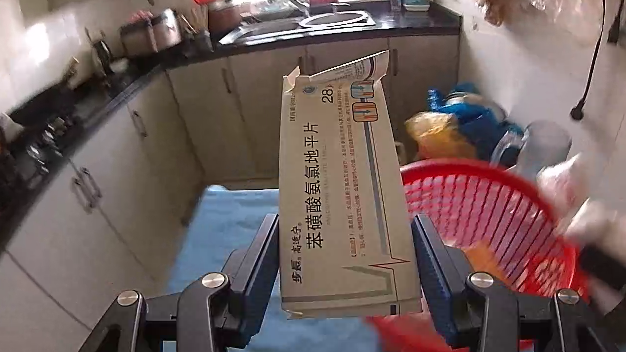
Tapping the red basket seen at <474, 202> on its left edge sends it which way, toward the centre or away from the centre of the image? away from the centre
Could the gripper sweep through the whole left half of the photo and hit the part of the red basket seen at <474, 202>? no
